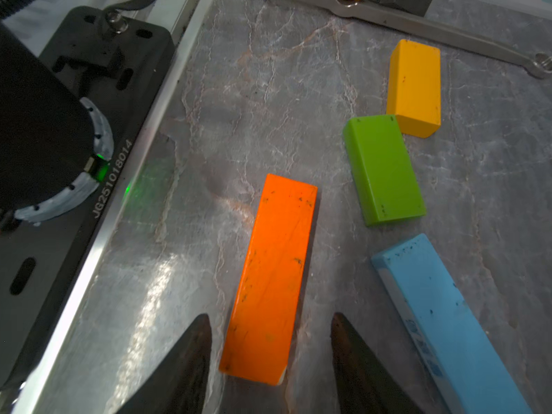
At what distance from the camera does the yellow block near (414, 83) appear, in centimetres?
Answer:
15.1cm.
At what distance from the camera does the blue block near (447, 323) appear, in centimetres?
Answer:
11.6cm.
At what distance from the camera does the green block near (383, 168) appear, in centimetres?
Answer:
13.3cm.
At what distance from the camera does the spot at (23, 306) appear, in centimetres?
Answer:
10.2cm.
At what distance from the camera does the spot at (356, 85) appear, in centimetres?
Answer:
16.5cm.
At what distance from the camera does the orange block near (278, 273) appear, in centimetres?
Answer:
11.4cm.
